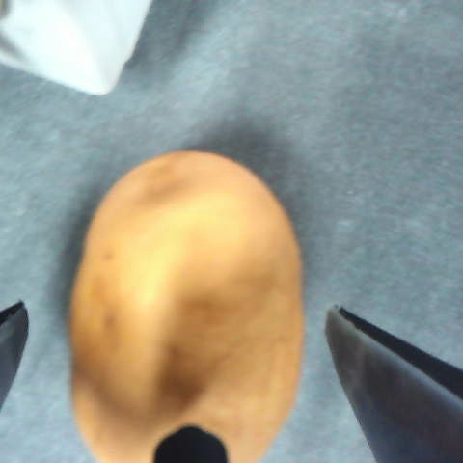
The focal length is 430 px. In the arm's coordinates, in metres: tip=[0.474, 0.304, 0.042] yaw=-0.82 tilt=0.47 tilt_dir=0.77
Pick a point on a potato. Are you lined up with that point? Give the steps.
Potato: pixel (187, 330)
Spot straight below the gripper: (184, 314)
Error right in the image ≈ 0.001 m
Error up in the image ≈ 0.001 m
Image right, in the arm's axes = (cos(yaw), sin(yaw)) = (cos(-0.82), sin(-0.82)) = (0.682, -0.731)
Image up, in the arm's axes = (-sin(yaw), cos(yaw)) = (0.731, 0.682)
Move = error right · image right + error up · image up = 0.001 · (0.682, -0.731) + 0.001 · (0.731, 0.682) = (0.001, 0.000) m
Goal = tip + move = (0.474, 0.304) + (0.001, 0.000) = (0.475, 0.304) m
Distance to move = √(0.001² + 0.000²) = 0.001 m
Lined up (within 0.02 m)? 0.001 < 0.02, so yes
